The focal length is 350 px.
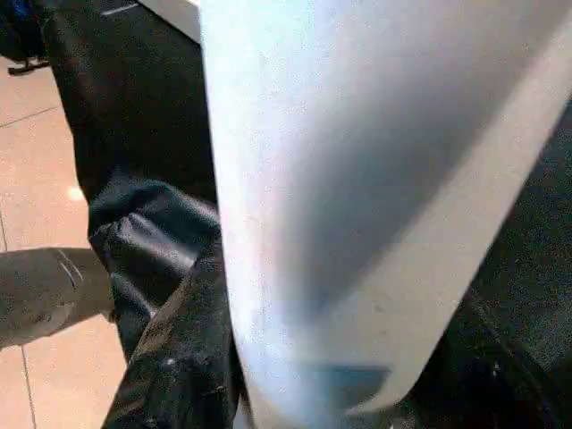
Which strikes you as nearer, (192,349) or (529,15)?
(529,15)

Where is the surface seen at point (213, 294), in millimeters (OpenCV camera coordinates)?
(-15, 16, 72)

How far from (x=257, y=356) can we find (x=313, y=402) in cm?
1.6

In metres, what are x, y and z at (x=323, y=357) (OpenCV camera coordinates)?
(0.007, 0.025, 0.063)

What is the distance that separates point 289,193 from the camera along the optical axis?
0.046m

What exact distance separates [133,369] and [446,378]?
60 mm

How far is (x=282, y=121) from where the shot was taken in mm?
41

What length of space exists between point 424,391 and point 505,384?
0.066 ft

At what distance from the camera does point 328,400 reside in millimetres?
71

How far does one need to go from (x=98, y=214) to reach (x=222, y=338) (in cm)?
19.3

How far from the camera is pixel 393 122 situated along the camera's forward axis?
40mm

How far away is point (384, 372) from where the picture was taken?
67 mm

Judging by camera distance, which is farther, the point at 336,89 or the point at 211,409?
the point at 211,409

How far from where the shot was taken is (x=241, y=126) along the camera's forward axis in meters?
0.044

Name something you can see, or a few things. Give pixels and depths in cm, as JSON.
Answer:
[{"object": "leg", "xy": [357, 178], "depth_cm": 4.4}]

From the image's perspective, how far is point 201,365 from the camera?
6.1cm

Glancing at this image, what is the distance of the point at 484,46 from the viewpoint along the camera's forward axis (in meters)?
0.036
